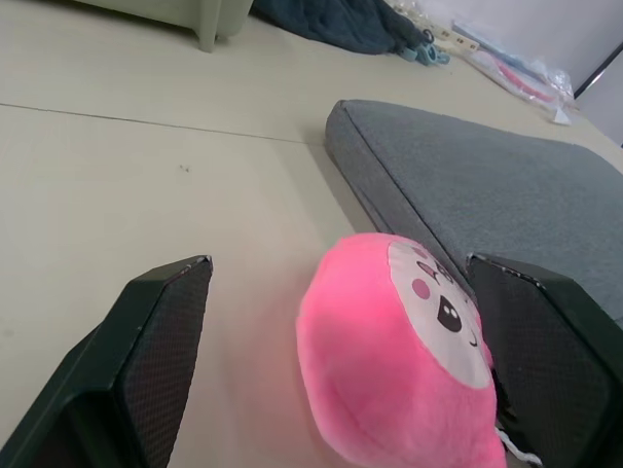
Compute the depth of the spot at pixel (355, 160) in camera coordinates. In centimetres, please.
The depth is 26.0 centimetres.
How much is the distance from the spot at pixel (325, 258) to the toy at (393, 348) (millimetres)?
49 millimetres or so.
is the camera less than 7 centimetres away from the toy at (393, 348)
no
